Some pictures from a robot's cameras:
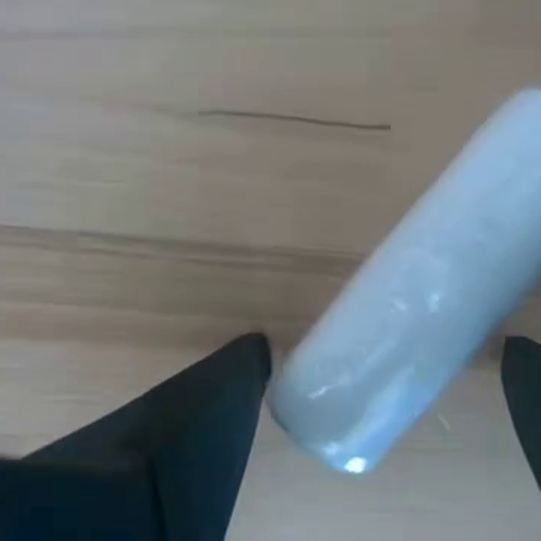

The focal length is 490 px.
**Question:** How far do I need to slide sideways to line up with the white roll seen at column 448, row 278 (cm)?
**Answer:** Right 0.9 centimetres.

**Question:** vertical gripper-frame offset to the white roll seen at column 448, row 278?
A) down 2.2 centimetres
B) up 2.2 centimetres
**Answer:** B

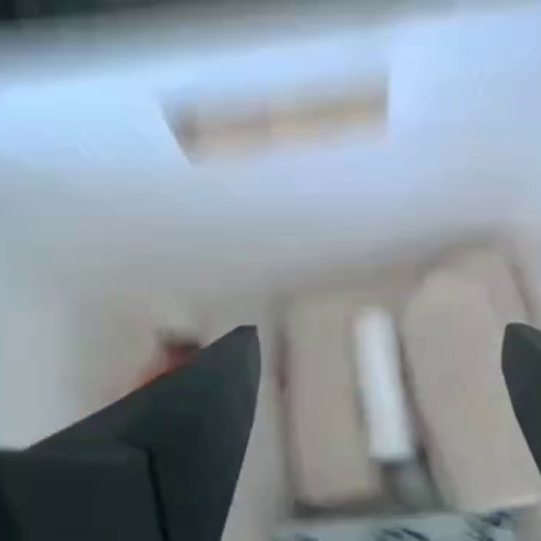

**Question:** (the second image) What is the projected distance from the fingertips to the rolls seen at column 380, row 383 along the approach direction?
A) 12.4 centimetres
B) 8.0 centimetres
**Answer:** A

